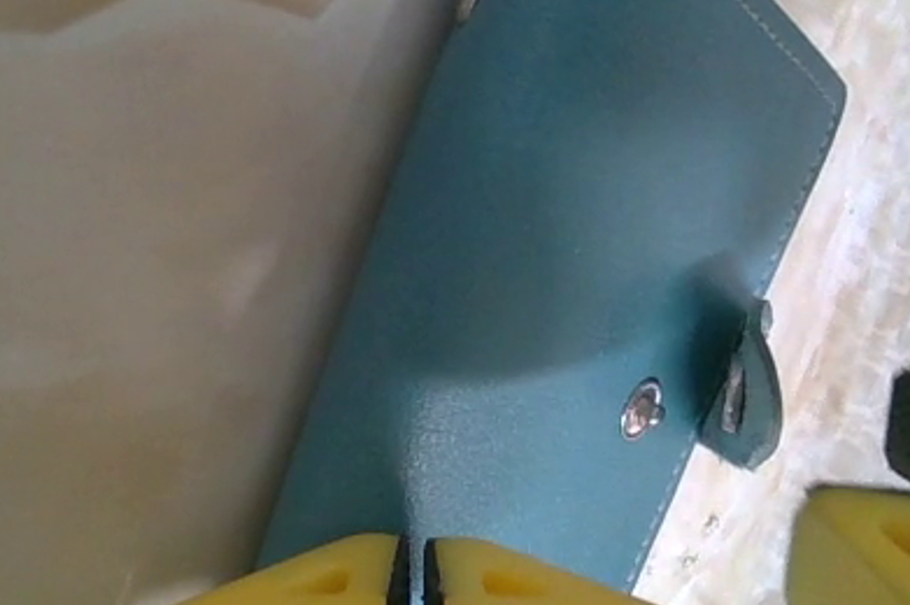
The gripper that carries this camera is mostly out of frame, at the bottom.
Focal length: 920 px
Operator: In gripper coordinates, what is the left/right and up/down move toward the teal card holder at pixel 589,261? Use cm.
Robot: 1.9 centimetres right, 2.6 centimetres up
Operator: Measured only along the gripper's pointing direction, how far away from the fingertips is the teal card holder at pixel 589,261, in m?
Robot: 0.020 metres
